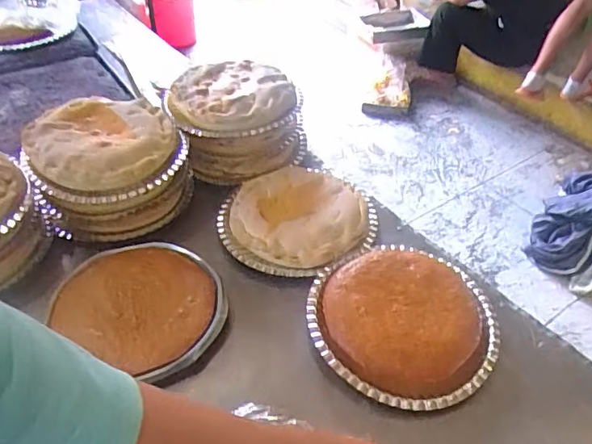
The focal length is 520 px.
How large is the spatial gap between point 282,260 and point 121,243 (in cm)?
22.9

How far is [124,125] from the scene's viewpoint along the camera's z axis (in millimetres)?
740

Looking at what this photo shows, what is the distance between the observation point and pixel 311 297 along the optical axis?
63.2 cm

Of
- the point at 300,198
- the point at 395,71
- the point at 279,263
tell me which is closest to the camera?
the point at 279,263

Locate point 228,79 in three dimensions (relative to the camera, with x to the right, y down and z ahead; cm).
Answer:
(-10.7, -22.7, 83.2)

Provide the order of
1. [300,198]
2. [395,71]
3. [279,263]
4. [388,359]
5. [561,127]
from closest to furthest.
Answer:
1. [388,359]
2. [279,263]
3. [300,198]
4. [561,127]
5. [395,71]

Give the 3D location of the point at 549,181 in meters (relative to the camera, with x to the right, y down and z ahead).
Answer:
(1.037, -0.167, 2.135)

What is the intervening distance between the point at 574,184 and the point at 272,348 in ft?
5.87

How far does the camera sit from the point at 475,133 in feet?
7.75

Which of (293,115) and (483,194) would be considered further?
(483,194)

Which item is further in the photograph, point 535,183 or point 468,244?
point 535,183

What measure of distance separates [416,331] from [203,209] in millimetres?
399

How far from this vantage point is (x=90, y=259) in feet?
2.23

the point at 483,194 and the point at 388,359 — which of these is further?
the point at 483,194

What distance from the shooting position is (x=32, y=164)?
68.4cm

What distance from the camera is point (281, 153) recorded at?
823 millimetres

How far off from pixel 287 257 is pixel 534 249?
147.3 centimetres

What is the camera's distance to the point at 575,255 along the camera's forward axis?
1782 mm

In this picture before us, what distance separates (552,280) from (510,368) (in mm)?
1373

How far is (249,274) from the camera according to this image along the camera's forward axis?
2.232 feet

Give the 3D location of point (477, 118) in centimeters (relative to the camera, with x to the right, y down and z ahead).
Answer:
(85.5, -48.8, 245.6)

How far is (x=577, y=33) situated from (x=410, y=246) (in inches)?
82.54

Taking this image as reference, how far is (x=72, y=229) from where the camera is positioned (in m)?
0.74
